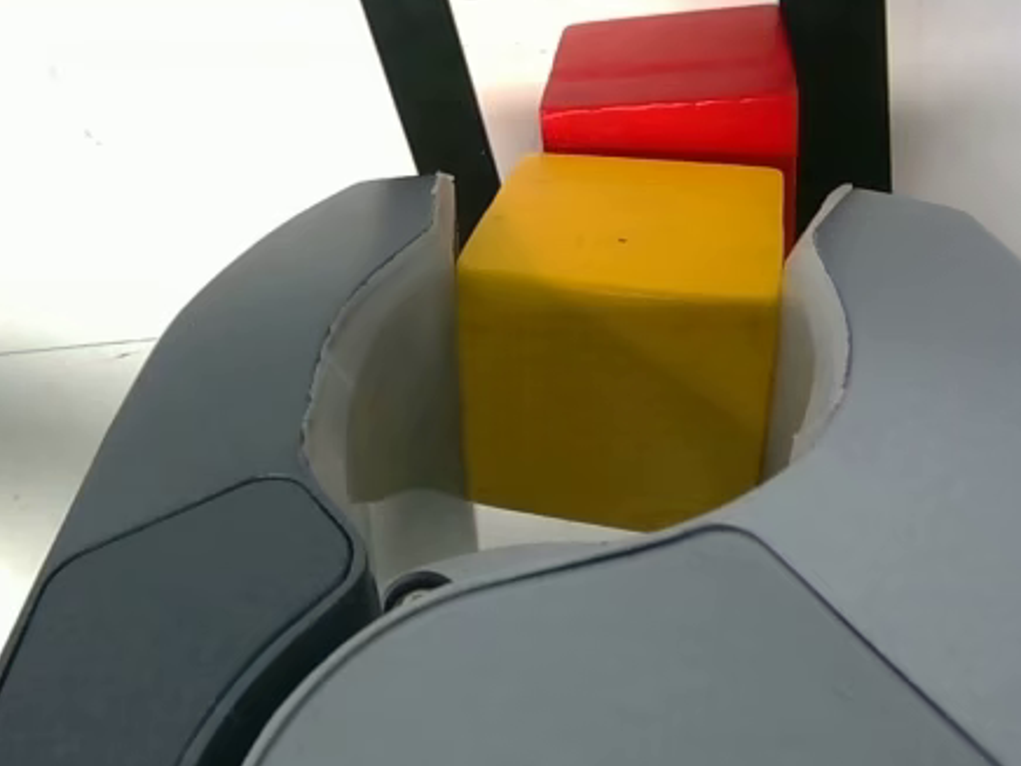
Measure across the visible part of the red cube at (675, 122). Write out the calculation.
Physical size ≈ 3.9 cm
Endpoints: (542, 122), (797, 122)
Size in the image = 797 - 542 = 255 px
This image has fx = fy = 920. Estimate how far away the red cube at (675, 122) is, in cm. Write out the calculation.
Depth = focal length * physical size / size in the image = 920 * 3.9 / 255 = 14.1 cm
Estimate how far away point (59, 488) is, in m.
0.31
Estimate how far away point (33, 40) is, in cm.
20.8
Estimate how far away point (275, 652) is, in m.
0.06
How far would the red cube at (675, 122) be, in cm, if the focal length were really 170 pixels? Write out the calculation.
Depth = focal length * physical size / size in the image = 170 * 3.9 / 255 = 2.6 cm
